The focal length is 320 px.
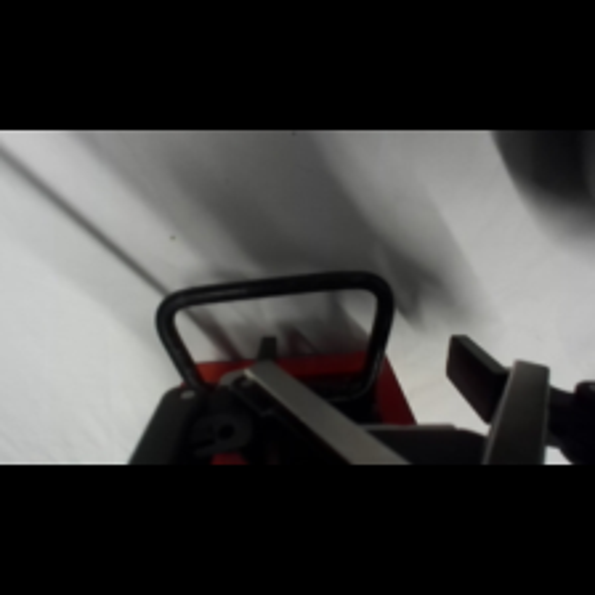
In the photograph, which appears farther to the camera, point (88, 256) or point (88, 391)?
point (88, 391)

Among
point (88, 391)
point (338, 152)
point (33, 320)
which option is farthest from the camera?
point (88, 391)

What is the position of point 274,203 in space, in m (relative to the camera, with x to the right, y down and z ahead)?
(-0.011, -0.046, 0.151)

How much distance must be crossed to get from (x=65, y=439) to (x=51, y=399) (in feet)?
0.12

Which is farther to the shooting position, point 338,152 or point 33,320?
point 33,320

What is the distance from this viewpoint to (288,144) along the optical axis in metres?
0.14

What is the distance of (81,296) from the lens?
16.9 centimetres

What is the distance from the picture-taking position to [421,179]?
0.15m

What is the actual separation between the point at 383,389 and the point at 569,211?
12.7cm

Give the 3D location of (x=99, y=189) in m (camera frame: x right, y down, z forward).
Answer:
(-0.090, -0.050, 0.145)

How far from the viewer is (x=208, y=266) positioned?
165 millimetres

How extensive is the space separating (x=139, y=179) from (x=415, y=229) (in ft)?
0.43

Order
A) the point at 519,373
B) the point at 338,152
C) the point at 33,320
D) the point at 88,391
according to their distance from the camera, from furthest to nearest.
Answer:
the point at 88,391
the point at 33,320
the point at 338,152
the point at 519,373

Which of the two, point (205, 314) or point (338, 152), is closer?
point (338, 152)

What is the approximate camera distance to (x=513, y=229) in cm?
16.2

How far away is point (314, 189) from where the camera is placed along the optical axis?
0.487ft

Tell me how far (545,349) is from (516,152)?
4.91 inches

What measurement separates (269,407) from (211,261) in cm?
9.2

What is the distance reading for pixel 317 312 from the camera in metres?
0.18

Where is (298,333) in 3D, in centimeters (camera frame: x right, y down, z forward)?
(0.0, 1.9, 18.7)

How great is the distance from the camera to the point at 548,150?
0.473ft

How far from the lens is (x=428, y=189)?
15.0 centimetres

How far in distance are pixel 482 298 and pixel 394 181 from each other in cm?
8.6
